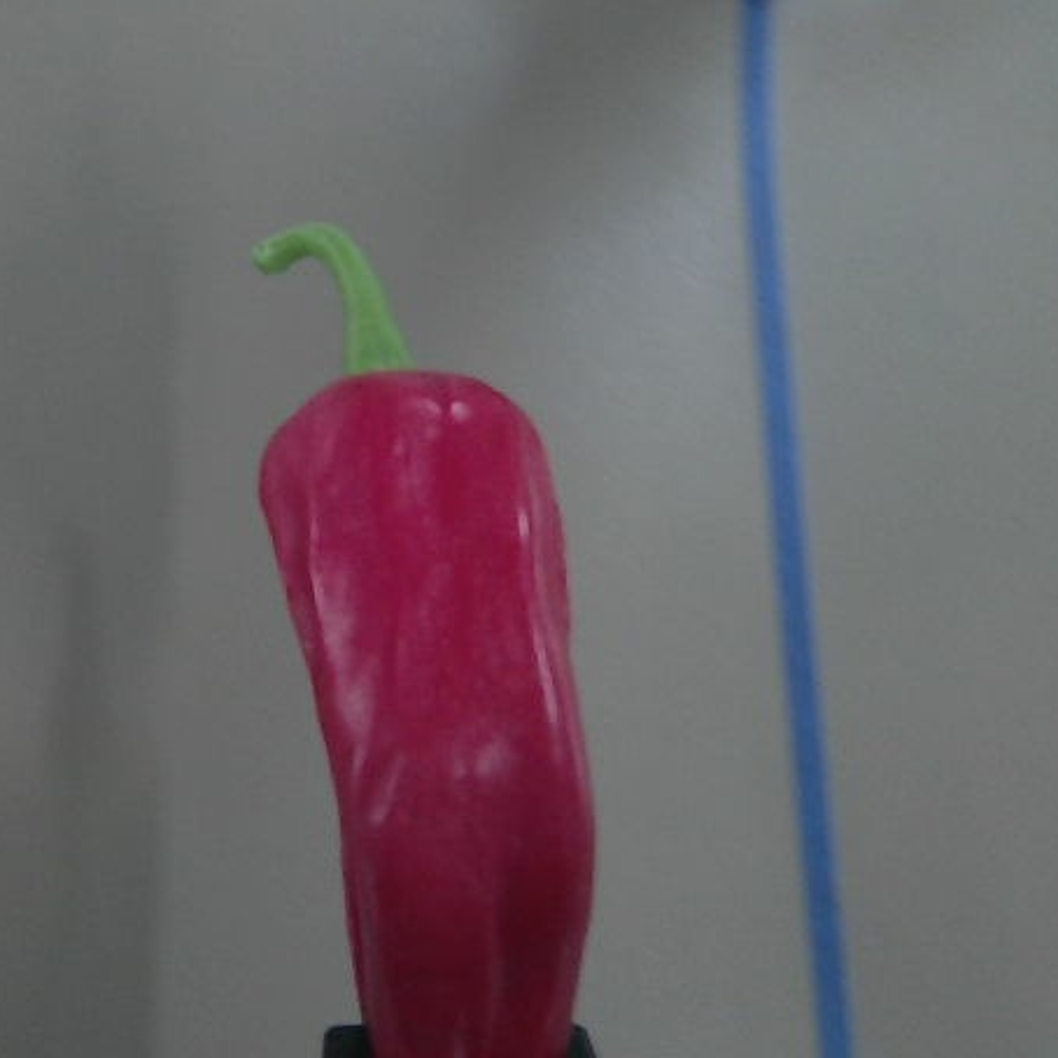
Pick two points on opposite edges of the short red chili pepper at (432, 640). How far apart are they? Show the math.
Actual span ≈ 3.1 cm
Edges: (308, 665), (566, 615)
Span in the image = √((566 - 308)² + (665 - 615)²) = 263 px
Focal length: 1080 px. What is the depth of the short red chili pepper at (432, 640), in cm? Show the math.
Distance from the camera = focal length × actual span / span in the image = 1080 × 3.1 / 263 = 12.7 cm
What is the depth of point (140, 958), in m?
0.277
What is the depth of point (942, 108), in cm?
34.4
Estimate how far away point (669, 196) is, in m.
0.328
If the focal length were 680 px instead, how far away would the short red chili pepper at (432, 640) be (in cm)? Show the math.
Distance from the camera = focal length × actual span / span in the image = 680 × 3.1 / 263 = 8.0 cm
